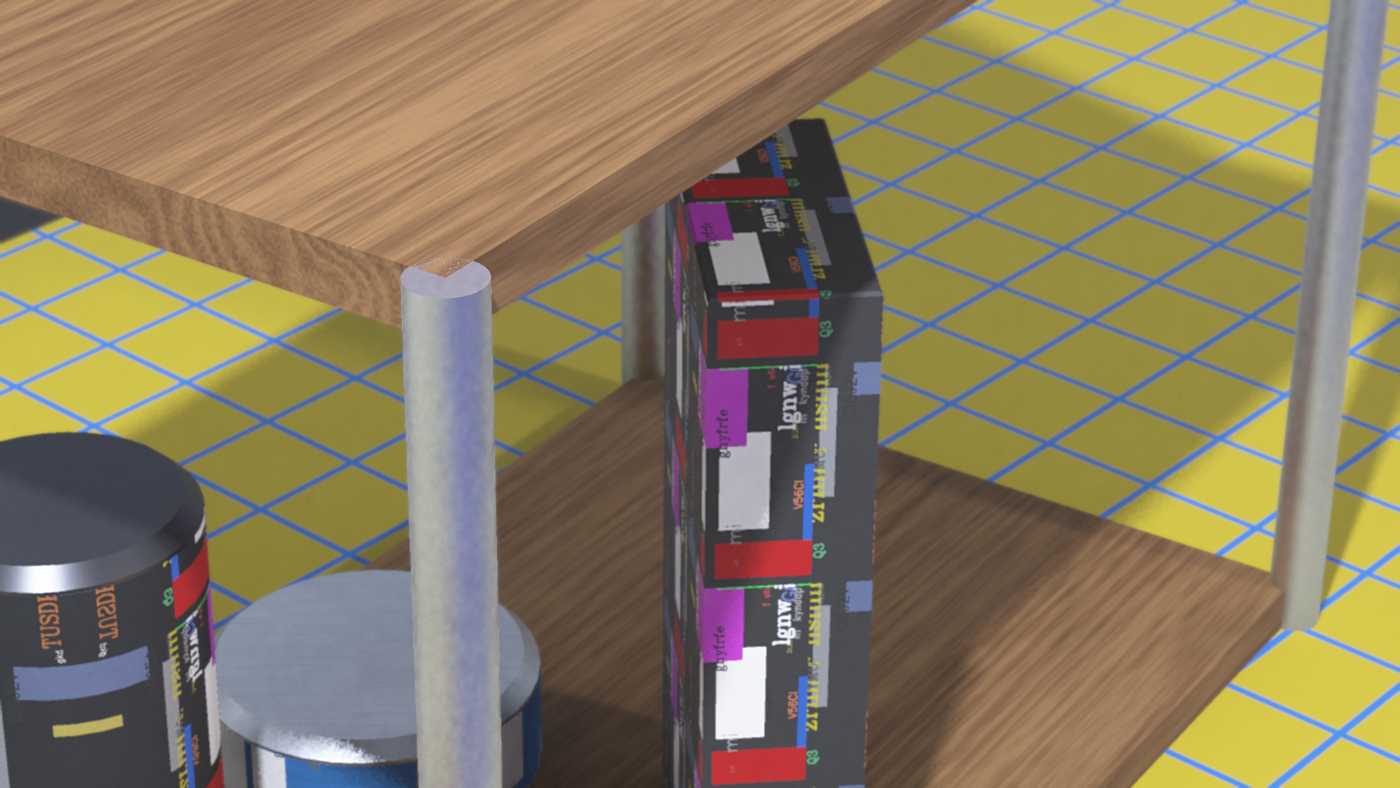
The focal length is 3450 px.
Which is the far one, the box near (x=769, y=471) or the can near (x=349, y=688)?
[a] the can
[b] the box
a
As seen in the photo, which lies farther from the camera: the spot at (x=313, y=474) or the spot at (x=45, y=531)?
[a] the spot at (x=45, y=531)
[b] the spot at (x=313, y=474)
b
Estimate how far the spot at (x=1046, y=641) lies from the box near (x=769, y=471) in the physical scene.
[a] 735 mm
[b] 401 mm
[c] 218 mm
c
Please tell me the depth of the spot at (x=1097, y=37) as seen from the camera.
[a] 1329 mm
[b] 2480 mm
a
